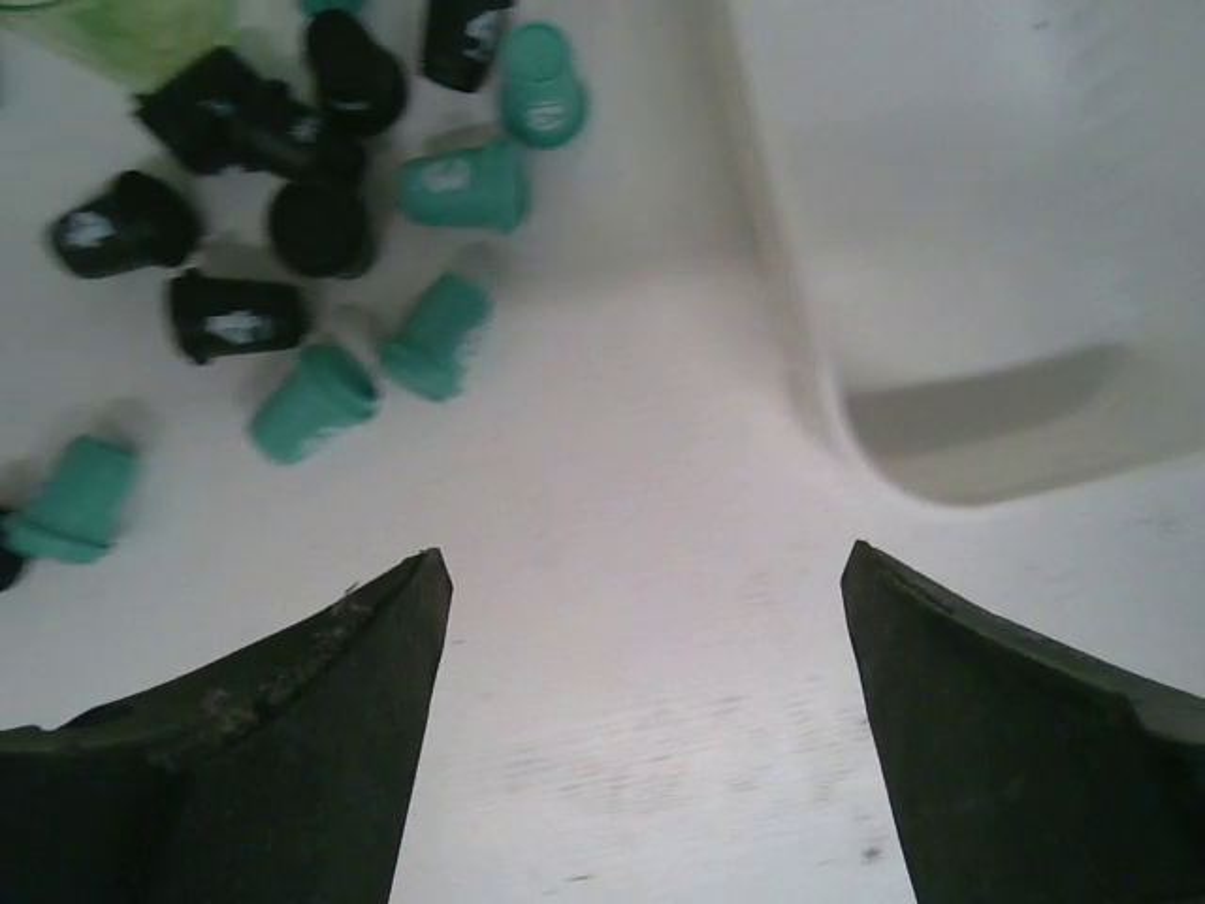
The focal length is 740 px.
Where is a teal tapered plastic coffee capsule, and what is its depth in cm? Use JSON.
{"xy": [68, 526], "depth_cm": 26.7}
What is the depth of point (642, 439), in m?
0.298
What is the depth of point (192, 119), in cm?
26.2
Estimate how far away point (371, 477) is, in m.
0.297
